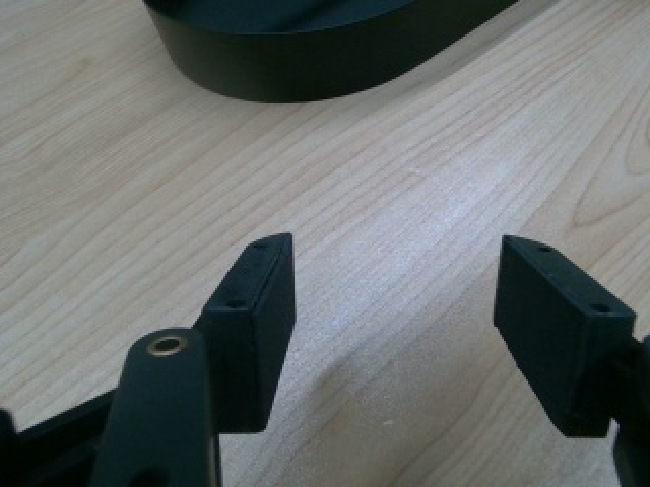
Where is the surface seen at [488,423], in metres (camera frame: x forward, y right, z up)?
(0.108, 0.041, -0.045)

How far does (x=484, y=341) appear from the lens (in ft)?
0.390

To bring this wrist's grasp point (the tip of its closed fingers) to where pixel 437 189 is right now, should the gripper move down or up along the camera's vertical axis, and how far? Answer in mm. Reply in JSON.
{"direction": "up", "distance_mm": 26}

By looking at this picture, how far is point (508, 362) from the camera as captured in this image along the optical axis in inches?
4.53

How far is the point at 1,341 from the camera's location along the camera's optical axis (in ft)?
0.470

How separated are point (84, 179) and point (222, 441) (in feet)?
0.391

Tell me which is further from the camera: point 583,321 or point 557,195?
point 557,195

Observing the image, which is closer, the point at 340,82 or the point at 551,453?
the point at 551,453

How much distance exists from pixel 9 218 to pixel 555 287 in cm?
18.7

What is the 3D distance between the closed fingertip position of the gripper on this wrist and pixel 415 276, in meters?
0.023

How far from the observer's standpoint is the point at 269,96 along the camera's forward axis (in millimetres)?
184

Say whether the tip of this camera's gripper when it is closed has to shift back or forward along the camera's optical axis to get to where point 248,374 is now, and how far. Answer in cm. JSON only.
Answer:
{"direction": "back", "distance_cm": 3.8}

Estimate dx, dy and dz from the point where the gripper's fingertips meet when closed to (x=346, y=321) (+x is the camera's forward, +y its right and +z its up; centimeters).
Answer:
(1.6, -1.1, -1.5)

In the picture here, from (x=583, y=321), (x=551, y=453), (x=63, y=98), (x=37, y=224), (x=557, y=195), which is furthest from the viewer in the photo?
(x=63, y=98)

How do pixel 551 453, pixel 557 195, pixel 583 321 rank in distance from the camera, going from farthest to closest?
pixel 557 195 > pixel 551 453 > pixel 583 321

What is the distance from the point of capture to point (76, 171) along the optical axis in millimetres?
181

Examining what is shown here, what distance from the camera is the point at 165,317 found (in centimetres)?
13.9

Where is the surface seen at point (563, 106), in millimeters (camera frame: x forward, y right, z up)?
(162, 91, 52)

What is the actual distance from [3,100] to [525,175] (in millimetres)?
233

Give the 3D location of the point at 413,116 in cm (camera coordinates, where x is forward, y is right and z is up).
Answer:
(17.1, 3.5, 5.0)

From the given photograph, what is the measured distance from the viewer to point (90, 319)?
14.2cm

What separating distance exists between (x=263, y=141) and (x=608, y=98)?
0.134m

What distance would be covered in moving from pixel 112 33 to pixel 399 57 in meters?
0.154

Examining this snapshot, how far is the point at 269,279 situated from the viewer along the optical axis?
0.275 ft

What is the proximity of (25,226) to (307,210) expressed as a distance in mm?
105

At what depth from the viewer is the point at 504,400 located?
0.110m

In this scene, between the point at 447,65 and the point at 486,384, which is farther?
the point at 447,65
